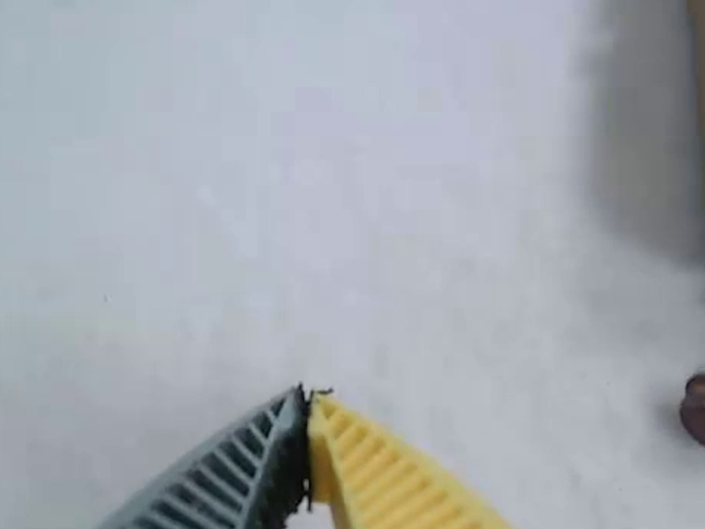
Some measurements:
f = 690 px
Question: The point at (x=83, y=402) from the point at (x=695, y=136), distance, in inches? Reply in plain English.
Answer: The Euclidean distance from the point at (x=83, y=402) to the point at (x=695, y=136) measures 8.1 inches.

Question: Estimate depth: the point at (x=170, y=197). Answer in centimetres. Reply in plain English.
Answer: The point at (x=170, y=197) sits 24.5 centimetres from the camera.

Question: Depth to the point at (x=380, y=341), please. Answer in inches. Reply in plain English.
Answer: In this image, the depth of the point at (x=380, y=341) is roughly 7.9 inches.

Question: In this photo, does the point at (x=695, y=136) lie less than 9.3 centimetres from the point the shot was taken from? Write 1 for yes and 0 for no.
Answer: 0

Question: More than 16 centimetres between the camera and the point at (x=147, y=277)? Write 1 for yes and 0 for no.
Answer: 1

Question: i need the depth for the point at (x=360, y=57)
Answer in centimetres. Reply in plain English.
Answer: Relative to the camera, the point at (x=360, y=57) sits at a depth of 26.5 centimetres.

